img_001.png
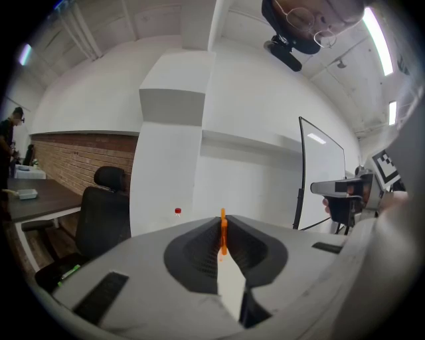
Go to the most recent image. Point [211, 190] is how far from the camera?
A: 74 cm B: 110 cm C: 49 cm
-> A
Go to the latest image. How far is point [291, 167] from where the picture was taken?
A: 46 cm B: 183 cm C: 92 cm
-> C
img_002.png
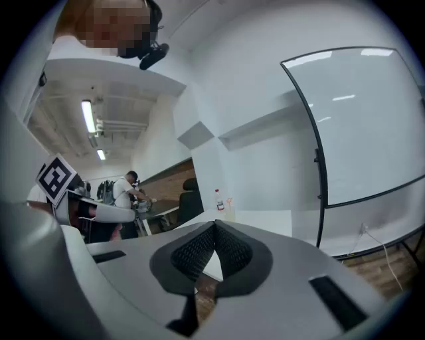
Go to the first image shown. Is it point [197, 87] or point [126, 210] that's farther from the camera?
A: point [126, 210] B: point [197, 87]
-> A
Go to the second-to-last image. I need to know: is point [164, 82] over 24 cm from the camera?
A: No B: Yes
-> B
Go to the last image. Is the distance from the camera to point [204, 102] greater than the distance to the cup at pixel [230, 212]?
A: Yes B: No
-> A
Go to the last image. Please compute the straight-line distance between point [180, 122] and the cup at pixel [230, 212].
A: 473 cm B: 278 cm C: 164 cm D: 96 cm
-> D
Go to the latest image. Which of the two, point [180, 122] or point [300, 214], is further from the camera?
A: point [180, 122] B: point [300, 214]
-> A
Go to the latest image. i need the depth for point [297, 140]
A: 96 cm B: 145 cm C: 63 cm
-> C
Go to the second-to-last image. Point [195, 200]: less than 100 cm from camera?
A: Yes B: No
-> A
